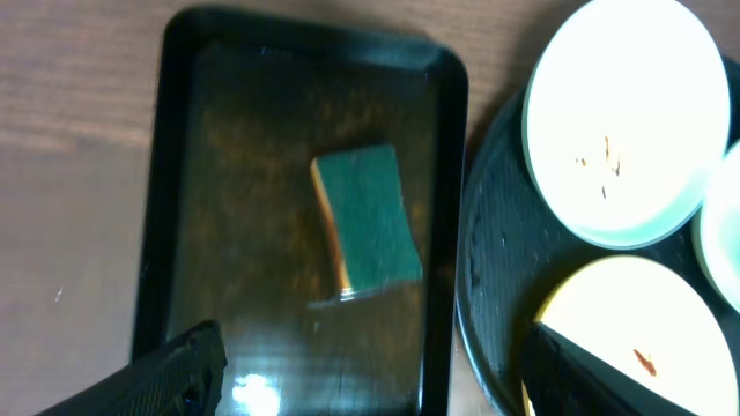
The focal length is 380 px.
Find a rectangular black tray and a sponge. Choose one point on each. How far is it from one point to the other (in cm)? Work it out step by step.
Rectangular black tray: at (283, 91), depth ≈ 25.8 cm
Sponge: at (355, 173), depth ≈ 23.9 cm
Offset in the image plane ≈ 7.7 cm
Depth offset = 25.8 - 23.9 = 1.9 cm
Total distance = sqrt(offset in the image plane^2 + depth offset^2) = sqrt(7.7^2 + 1.9^2) = 7.9 cm
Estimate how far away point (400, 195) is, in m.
0.244
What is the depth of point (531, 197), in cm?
29.1
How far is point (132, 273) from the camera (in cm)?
23.7
